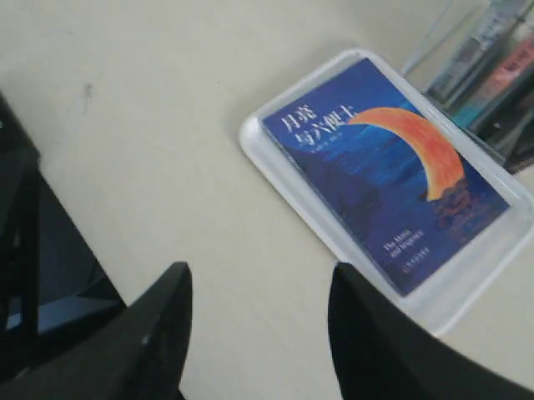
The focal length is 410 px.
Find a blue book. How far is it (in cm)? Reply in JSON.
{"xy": [406, 196], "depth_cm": 39.7}
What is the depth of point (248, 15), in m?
0.491
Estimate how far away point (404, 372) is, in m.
0.068
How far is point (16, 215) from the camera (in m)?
0.382
